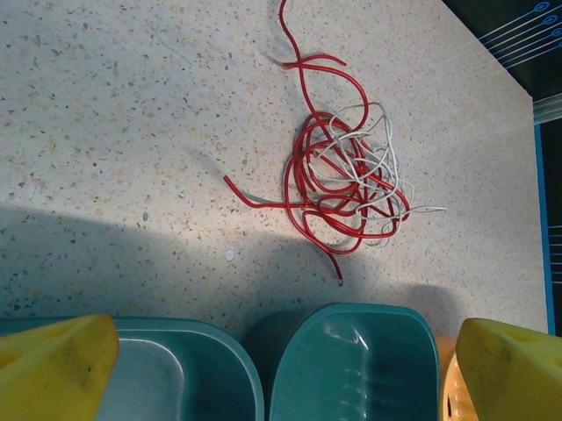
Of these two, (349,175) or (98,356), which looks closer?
(98,356)

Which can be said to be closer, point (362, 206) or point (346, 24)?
point (362, 206)

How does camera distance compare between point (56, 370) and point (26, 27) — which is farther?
point (26, 27)

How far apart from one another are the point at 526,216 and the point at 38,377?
72.1cm

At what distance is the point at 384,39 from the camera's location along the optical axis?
396mm

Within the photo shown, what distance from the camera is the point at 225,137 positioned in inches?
9.95

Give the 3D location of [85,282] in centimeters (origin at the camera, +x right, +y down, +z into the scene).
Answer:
(-10.8, 4.0, 18.8)

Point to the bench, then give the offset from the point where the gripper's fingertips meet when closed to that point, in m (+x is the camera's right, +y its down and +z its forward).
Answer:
[114,123], offset (-0.103, -0.087, 0.114)

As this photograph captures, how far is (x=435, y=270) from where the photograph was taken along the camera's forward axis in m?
0.40

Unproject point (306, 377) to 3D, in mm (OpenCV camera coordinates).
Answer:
(20, 131, 266)

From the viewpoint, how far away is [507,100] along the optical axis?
2.023 ft

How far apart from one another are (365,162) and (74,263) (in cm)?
26.1

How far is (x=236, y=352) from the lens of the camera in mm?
165

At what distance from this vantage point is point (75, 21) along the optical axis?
0.20m

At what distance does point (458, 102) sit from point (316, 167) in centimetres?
31.8

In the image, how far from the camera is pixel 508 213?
21.91 inches

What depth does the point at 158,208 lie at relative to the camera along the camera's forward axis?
0.22 m

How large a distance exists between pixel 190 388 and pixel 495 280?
1.539ft
